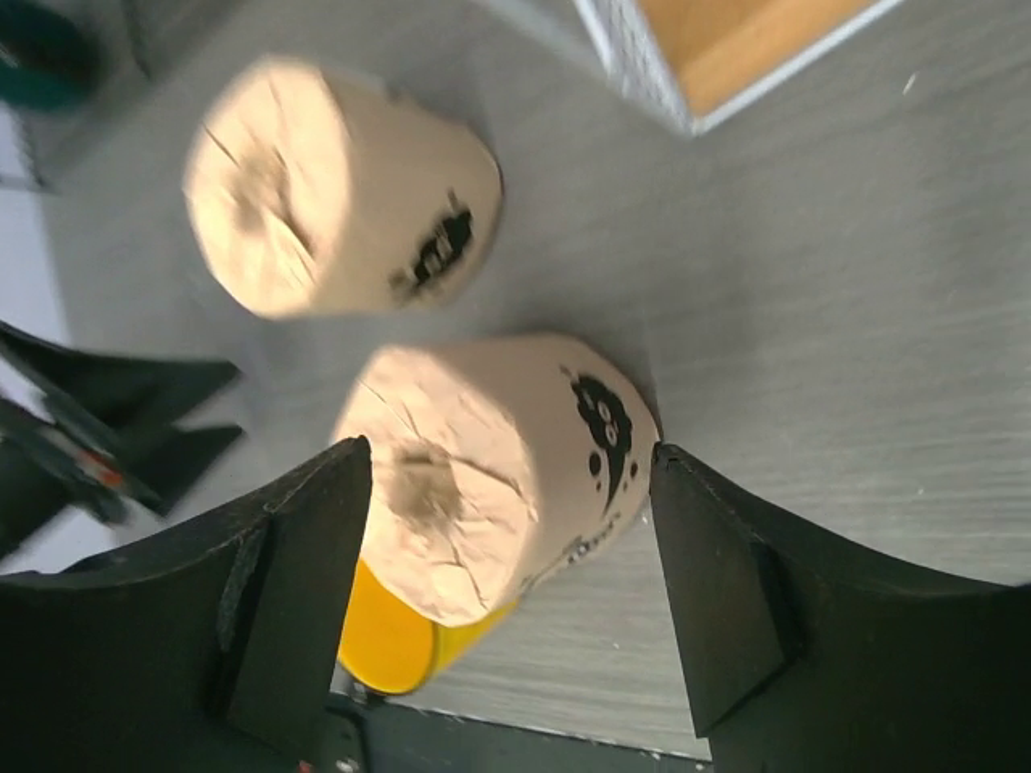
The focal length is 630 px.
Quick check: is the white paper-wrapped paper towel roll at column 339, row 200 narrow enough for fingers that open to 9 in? Yes.
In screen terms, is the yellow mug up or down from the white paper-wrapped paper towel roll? down
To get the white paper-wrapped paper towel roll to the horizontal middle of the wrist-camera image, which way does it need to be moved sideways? right
